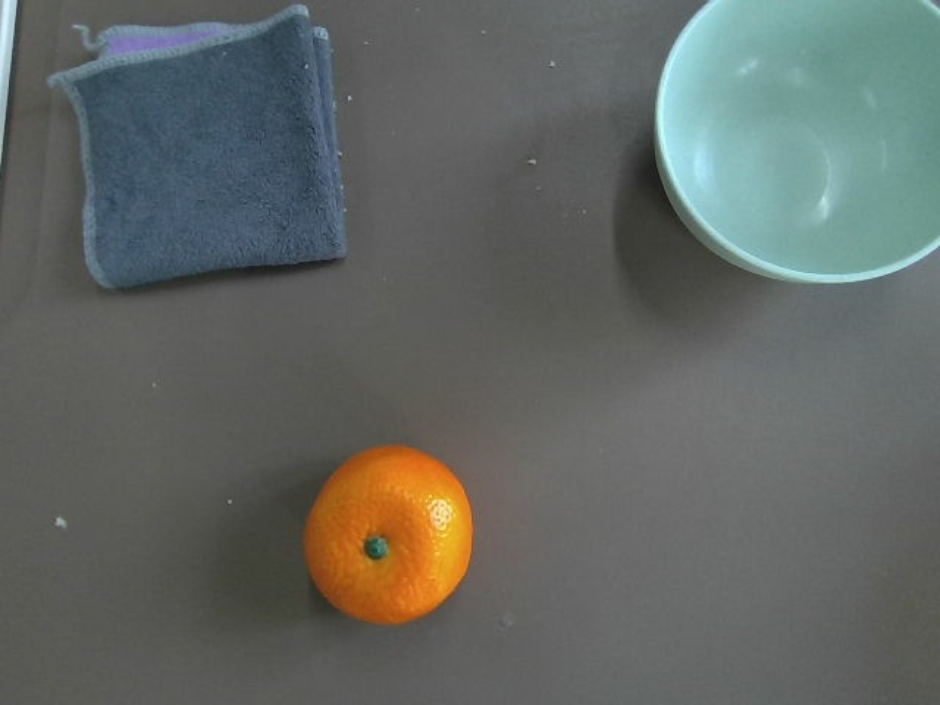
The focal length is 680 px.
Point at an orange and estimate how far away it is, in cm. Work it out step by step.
Pixel: (389, 535)
Edges: (389, 445), (389, 623)
Apparent size = 623 - 445 = 178 px
Actual size ≈ 7.1 cm
Depth = focal length * actual size / apparent size = 680 * 7.1 / 178 = 27.1 cm
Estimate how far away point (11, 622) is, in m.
0.324
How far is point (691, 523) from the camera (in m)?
0.316
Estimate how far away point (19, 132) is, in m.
0.348
